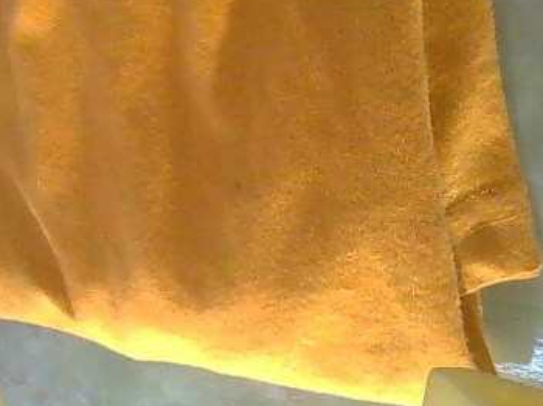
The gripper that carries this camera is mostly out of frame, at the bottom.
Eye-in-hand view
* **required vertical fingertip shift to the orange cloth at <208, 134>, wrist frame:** 0.018 m up
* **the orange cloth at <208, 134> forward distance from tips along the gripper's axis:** 0.066 m
